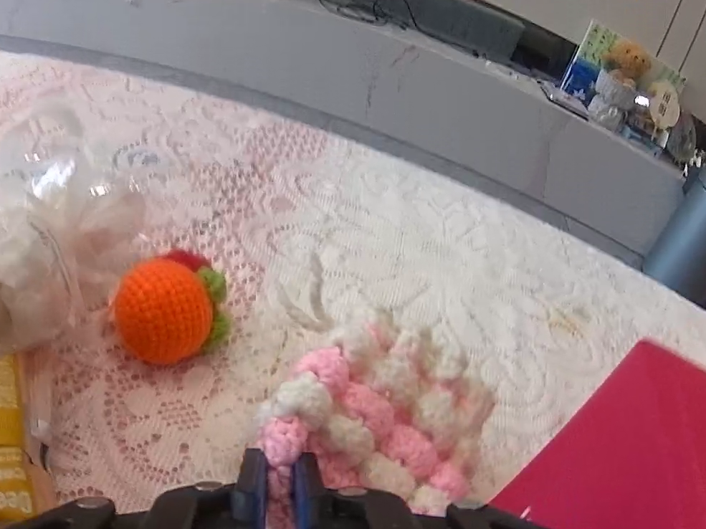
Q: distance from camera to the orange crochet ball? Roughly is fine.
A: It's 20 centimetres away.
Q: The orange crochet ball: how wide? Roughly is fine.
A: roughly 4 centimetres
